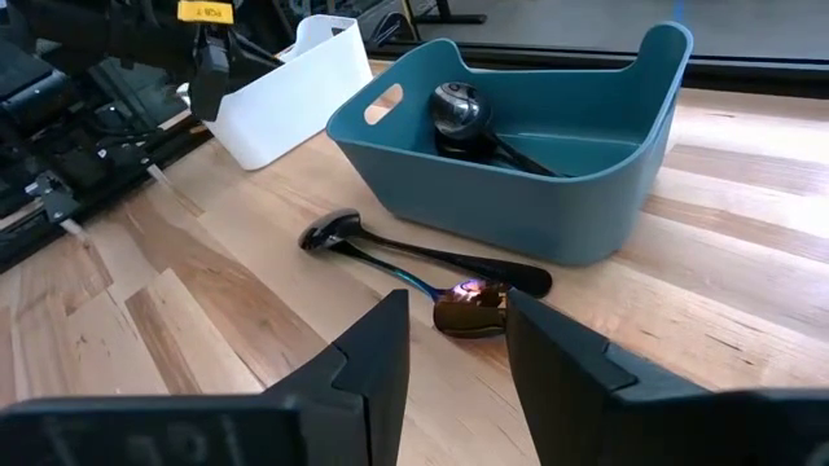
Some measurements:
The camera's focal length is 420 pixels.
Suppose the iridescent purple spoon at column 469, row 308 is dragged straight away from the black spoon at column 334, row 233. Which way does it move in the camera's view, left or right? -> right
In pixel coordinates with the origin at the top-left and y increasing downward, which has the smaller y value: the iridescent purple spoon at column 469, row 308 or the black spoon at column 334, row 233? -> the black spoon
